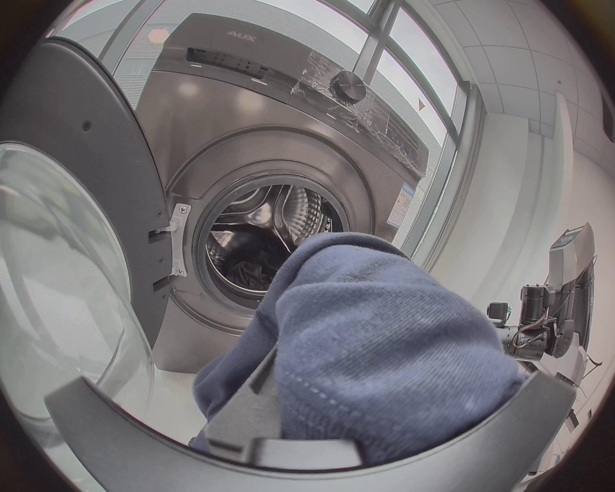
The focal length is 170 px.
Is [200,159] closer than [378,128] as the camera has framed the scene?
Yes

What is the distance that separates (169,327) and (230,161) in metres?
0.362

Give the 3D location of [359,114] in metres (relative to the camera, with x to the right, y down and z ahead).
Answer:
(0.089, -0.223, 0.232)

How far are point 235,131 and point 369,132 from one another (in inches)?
8.93

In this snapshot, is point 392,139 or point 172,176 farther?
point 392,139

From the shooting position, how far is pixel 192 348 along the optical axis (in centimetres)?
32.7

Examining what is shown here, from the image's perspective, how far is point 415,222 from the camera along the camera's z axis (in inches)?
70.45

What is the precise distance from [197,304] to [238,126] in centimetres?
32.6

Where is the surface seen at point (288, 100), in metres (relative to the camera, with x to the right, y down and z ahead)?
(-0.027, -0.210, 0.192)

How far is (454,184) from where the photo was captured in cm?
145.3

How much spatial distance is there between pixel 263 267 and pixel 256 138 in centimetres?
35.3

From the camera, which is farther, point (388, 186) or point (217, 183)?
point (388, 186)

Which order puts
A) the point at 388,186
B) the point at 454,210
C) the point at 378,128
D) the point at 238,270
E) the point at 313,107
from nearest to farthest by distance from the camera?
the point at 313,107 → the point at 378,128 → the point at 388,186 → the point at 238,270 → the point at 454,210

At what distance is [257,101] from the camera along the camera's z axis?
180 mm

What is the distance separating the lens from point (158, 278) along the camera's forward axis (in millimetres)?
180

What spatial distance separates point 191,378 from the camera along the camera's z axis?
0.363 meters

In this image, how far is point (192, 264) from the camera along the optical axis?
9.92 inches

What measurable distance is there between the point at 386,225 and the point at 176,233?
434mm

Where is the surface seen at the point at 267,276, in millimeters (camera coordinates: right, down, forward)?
(-115, 90, 473)

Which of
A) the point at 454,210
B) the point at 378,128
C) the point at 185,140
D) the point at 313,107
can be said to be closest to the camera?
the point at 185,140

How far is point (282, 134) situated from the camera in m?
0.219

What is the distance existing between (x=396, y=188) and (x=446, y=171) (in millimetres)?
1944

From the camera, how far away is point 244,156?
8.56 inches
